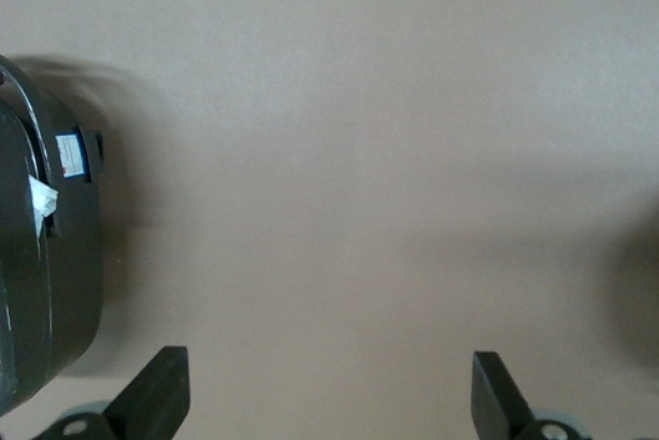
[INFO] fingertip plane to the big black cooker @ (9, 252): 285 mm
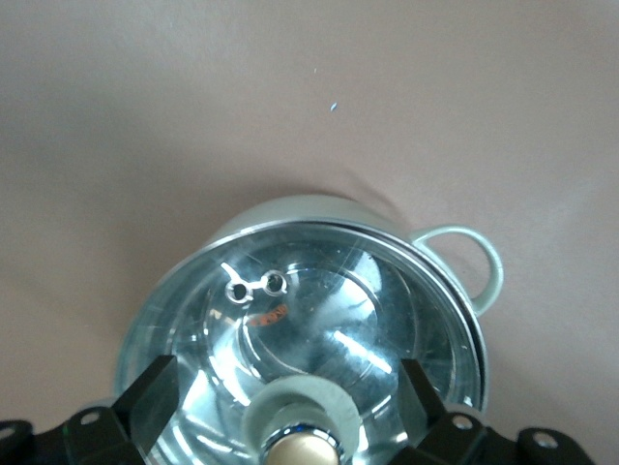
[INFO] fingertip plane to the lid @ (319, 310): 159 mm
